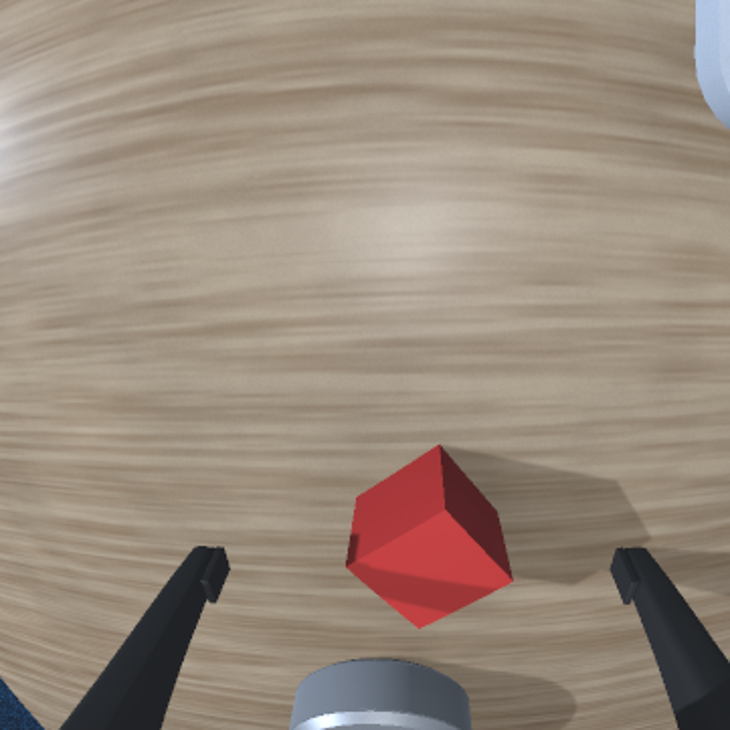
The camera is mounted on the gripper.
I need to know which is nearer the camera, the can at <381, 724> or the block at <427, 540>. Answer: The block
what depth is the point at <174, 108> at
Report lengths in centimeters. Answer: 12.7 centimeters
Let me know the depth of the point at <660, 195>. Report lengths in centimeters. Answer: 12.3 centimeters
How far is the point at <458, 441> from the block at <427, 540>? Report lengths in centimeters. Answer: 3.8 centimeters
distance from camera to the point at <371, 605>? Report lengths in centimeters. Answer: 18.6 centimeters
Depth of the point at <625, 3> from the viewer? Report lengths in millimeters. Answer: 104 millimeters
